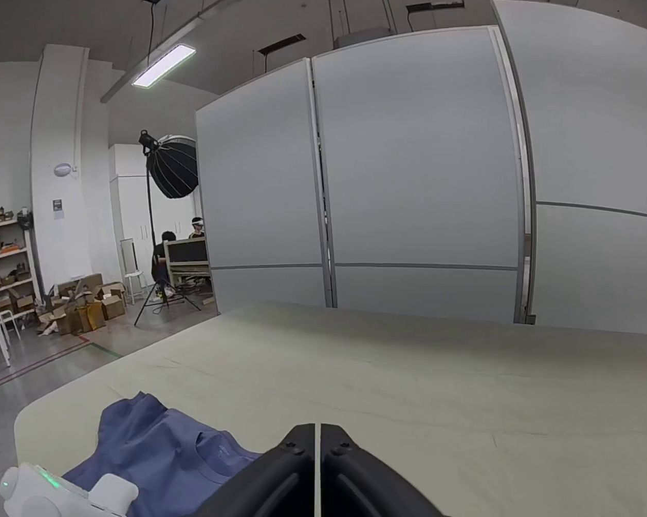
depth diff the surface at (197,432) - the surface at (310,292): -127 cm
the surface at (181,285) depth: 437 cm
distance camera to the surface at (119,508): 18 cm
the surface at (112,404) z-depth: 48 cm
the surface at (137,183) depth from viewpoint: 525 cm
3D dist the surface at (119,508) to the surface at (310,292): 150 cm
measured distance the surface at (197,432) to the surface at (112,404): 27 cm
